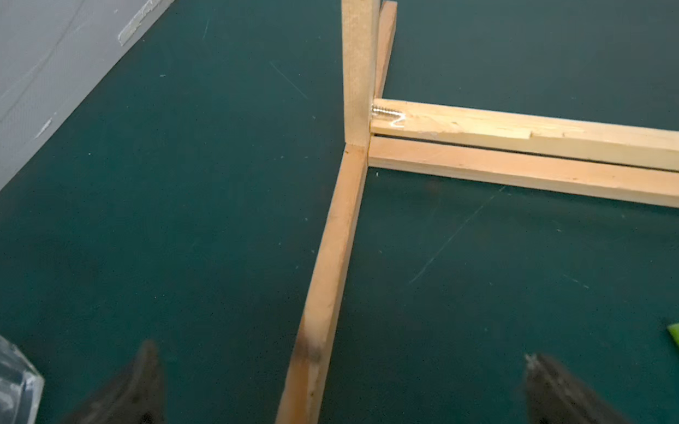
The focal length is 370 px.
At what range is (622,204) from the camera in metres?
0.189

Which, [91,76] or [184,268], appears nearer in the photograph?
[184,268]

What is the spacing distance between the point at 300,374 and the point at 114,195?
15.4 cm

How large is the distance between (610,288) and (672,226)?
2.06 inches

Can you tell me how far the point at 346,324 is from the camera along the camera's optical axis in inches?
6.58

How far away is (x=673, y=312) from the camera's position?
6.35 inches

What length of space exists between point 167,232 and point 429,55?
0.210 metres

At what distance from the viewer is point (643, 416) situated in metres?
0.144

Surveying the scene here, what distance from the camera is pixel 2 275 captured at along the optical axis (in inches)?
7.55

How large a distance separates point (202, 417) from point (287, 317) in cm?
4.6

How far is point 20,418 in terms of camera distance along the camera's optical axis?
15.5 centimetres

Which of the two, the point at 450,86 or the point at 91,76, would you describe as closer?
the point at 450,86

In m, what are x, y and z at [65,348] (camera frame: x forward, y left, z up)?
(0.170, 0.120, -0.055)

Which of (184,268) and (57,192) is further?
(57,192)

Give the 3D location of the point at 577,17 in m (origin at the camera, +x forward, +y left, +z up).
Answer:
(0.281, -0.195, 0.150)

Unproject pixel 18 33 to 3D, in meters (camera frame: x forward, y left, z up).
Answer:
(0.263, 0.238, 0.125)

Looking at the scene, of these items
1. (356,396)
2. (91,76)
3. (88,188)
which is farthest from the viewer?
(91,76)

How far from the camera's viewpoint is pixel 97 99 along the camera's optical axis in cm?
26.3

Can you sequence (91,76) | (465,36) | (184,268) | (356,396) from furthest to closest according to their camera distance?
(91,76), (465,36), (184,268), (356,396)

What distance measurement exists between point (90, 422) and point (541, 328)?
6.26 inches

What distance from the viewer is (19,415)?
0.507 ft

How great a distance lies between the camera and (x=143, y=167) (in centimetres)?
22.3

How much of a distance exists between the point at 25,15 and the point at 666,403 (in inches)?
17.01
